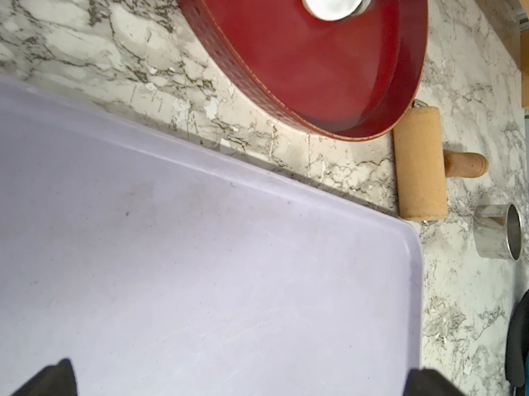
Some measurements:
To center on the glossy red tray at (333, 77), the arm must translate right.
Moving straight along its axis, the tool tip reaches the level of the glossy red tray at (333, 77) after 22.8 centimetres.
